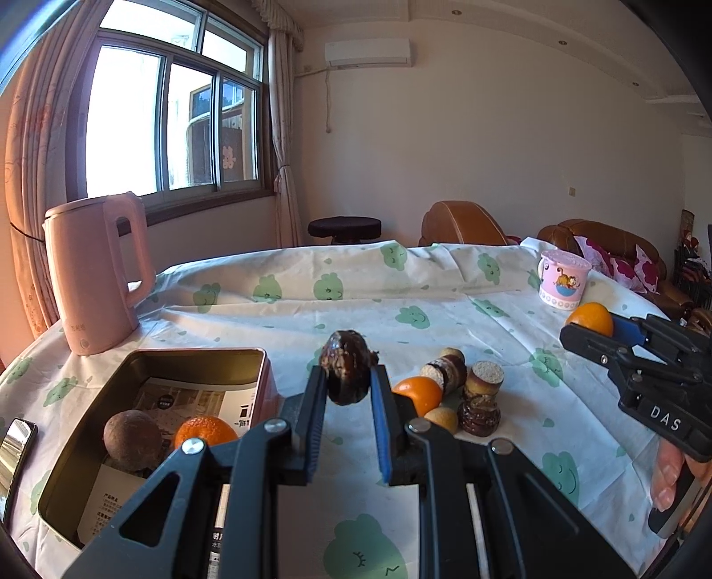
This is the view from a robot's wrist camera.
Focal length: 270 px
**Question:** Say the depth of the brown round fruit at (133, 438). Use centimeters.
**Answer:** Around 12.5 cm.

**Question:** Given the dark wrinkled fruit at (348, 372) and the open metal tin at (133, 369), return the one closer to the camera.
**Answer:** The dark wrinkled fruit is closer.

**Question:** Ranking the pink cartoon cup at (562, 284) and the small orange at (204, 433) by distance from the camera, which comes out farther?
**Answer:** It would be the pink cartoon cup.

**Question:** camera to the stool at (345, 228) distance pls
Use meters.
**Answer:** Close to 2.001 m.

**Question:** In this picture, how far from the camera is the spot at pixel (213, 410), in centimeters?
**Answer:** The spot at pixel (213, 410) sits about 20.5 cm away.

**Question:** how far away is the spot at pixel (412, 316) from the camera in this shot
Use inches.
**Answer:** The spot at pixel (412, 316) sits about 14.2 in away.

